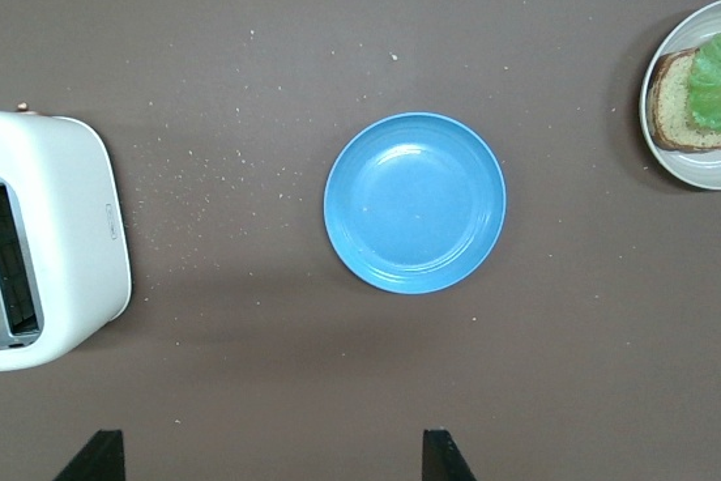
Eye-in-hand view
**Suppose a camera move to centre the toaster is too small. Which side of centre will the toaster still be on, left or right?**
Left.

**Would pulling the toaster to the left bring it closer to the centre of the photo?**
No.

